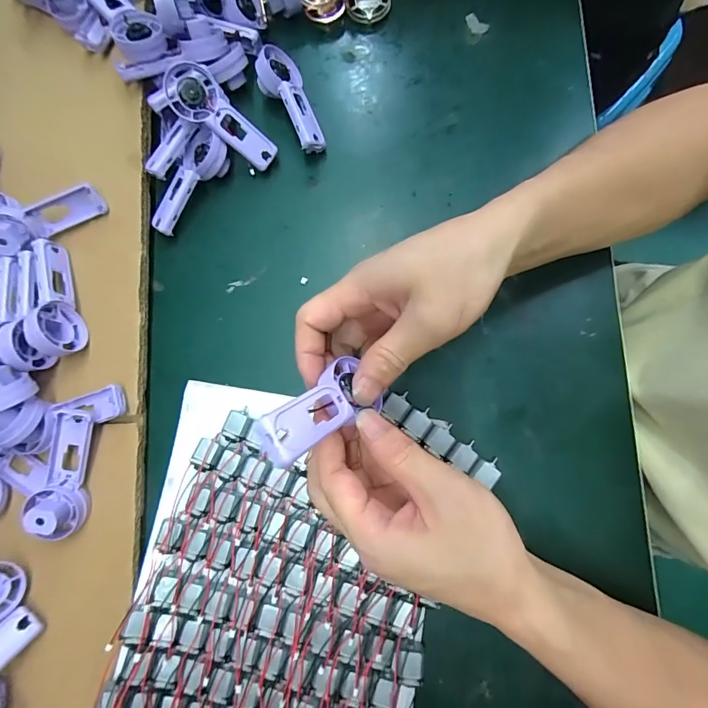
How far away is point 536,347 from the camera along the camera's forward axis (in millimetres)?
308

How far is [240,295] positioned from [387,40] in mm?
269

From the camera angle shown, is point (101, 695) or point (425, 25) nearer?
point (101, 695)

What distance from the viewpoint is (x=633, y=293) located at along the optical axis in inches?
16.86

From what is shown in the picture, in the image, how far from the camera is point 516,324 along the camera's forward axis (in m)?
0.309

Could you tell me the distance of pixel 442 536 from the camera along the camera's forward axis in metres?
0.187

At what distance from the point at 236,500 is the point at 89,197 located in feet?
0.876

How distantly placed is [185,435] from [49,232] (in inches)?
7.98

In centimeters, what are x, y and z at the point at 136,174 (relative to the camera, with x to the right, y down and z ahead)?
(-18.2, -15.1, 33.3)

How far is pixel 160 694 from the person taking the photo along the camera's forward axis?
0.895 feet

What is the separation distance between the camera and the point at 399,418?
294 millimetres

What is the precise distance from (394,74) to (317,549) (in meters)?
0.402

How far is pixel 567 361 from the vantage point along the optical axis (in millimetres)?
304

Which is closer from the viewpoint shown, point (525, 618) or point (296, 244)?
point (525, 618)

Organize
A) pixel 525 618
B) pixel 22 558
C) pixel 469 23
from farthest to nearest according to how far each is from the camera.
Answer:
1. pixel 469 23
2. pixel 22 558
3. pixel 525 618

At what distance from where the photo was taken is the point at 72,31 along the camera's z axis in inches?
13.68

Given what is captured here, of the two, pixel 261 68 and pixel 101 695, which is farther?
pixel 261 68

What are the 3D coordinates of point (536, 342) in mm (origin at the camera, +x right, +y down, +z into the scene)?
(142, -9, 308)

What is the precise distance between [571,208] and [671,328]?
0.151 m

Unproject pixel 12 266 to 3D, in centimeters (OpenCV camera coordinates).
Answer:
(-26.8, -6.9, 31.1)

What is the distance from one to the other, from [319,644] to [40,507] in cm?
21.5

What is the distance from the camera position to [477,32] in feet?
1.159

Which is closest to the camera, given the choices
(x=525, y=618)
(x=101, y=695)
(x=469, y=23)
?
(x=525, y=618)
